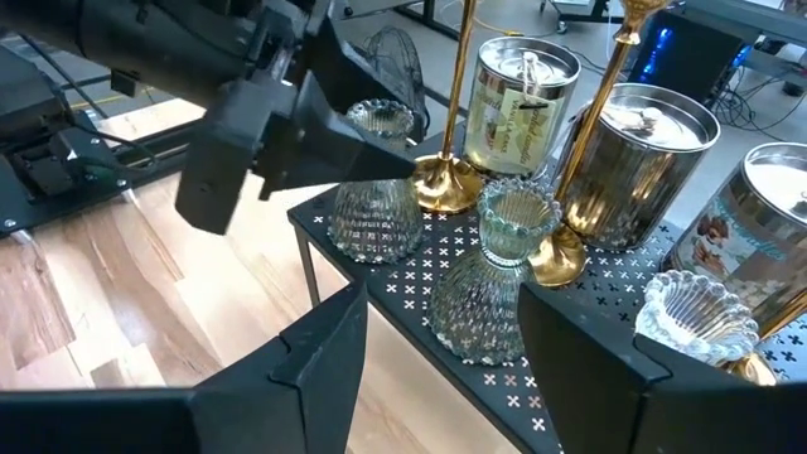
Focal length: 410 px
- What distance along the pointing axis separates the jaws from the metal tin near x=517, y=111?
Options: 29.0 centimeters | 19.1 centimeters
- 19.1 centimeters
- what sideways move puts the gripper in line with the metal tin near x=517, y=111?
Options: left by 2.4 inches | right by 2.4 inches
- right by 2.4 inches
